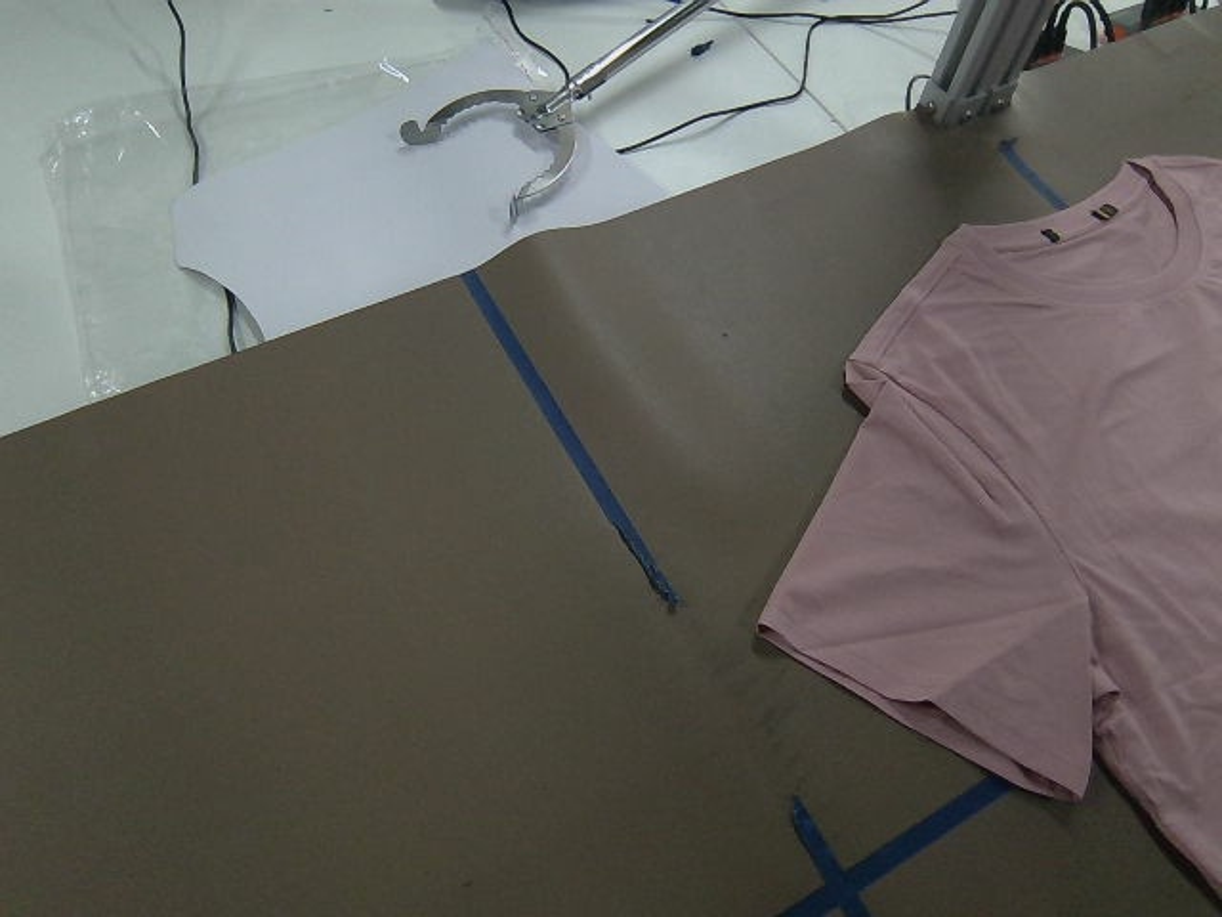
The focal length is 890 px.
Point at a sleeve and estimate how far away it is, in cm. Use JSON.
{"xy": [930, 593], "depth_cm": 46.5}
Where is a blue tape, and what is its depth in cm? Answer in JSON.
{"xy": [493, 316], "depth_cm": 54.1}
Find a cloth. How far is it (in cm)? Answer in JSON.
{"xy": [1003, 572], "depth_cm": 47.4}
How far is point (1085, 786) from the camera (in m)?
0.415
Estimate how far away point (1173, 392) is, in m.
0.543
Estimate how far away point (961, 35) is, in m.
0.607
